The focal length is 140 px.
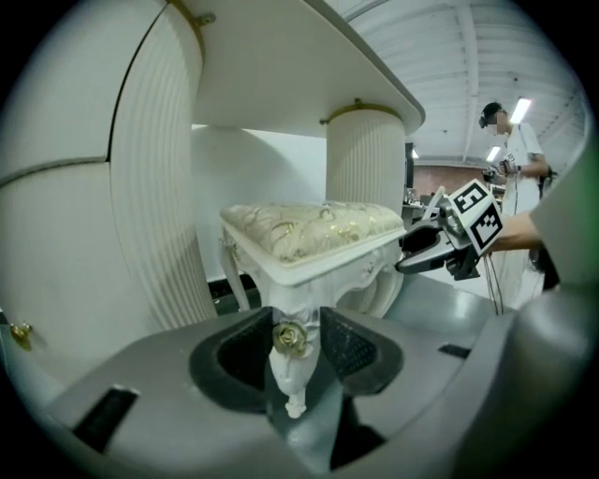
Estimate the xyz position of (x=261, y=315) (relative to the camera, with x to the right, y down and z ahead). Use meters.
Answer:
(-0.025, 0.052, 0.086)

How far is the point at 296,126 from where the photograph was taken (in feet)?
1.53

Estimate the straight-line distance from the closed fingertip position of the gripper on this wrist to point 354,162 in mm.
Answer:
397

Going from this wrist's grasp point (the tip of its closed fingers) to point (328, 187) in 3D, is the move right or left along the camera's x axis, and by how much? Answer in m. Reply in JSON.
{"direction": "right", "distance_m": 0.091}

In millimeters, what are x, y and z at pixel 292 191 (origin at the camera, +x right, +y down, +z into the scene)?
(-34, -233, 675)

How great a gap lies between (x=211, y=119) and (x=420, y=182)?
6785mm

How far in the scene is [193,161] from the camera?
0.41 m

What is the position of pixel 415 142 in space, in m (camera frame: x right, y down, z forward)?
(3.593, -2.986, 3.145)

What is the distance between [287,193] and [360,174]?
0.38 m

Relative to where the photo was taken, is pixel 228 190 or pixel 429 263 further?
pixel 228 190

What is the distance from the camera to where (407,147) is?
1517mm

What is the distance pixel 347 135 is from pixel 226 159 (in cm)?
44.4

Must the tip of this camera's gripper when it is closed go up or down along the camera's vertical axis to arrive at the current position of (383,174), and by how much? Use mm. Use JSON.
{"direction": "up", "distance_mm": 233}

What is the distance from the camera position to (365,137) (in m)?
0.32

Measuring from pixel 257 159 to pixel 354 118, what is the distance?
0.40 m

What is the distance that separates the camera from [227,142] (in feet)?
1.49

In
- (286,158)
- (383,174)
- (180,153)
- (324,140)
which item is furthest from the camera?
(324,140)

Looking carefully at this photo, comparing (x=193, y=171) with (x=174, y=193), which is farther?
(x=193, y=171)

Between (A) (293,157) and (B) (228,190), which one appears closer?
(B) (228,190)

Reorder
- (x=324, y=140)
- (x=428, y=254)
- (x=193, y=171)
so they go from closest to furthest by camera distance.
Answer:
(x=428, y=254) → (x=193, y=171) → (x=324, y=140)

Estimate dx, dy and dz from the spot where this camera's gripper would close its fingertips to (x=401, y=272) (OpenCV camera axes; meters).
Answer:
(0.159, 0.003, 0.088)

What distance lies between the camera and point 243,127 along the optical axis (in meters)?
0.45

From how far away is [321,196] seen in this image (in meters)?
0.79

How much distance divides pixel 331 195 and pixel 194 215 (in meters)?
0.51

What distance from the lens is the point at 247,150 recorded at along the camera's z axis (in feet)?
1.67

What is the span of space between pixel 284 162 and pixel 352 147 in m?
0.36

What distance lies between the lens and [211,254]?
53.2 cm
